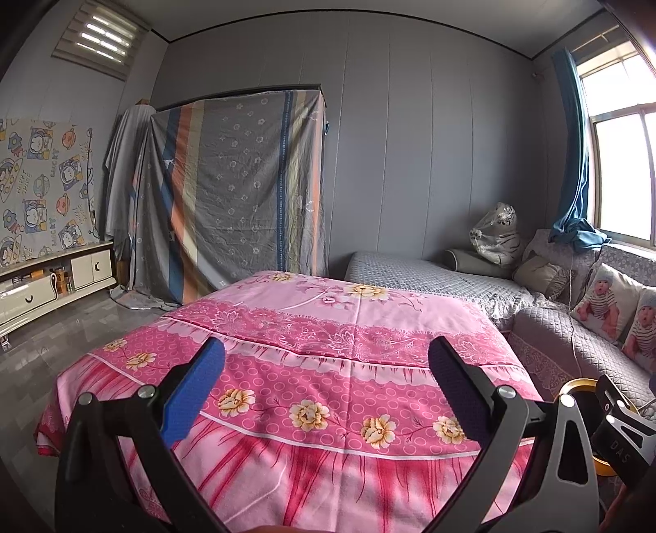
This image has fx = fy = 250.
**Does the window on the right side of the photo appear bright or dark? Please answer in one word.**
Bright

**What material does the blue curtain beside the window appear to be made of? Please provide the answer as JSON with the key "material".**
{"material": "fabric"}

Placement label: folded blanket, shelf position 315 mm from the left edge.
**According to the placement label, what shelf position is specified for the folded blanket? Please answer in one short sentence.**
The specified shelf position is 315 mm from the left edge.

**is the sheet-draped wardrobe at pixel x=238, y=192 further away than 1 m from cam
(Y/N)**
Y.

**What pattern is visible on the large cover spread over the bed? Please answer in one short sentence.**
The cover has a floral pattern with yellowish flowers on a pink background.

